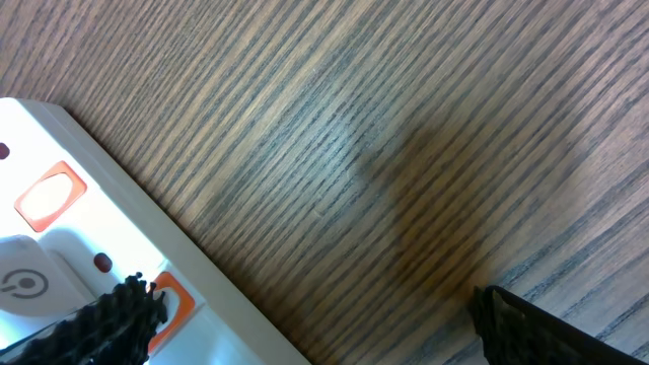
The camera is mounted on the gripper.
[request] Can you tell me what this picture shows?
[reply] A close view of a striped wood-grain surface with part of a white object bearing orange-outlined shapes at the left, and black gripper tips at the lower edge.
[request] Need the left-right offset of the orange-red switch located at x=170, y=297 wrt the fingertips. (Unit: centimetres)
[reply] 5 centimeters to the left
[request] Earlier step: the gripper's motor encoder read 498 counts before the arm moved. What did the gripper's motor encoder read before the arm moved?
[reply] It read 498 counts.
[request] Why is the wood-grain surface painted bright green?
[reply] It isn't green; it's brown with darker grey stripes.
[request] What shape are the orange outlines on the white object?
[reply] Rectangular with rounded corners
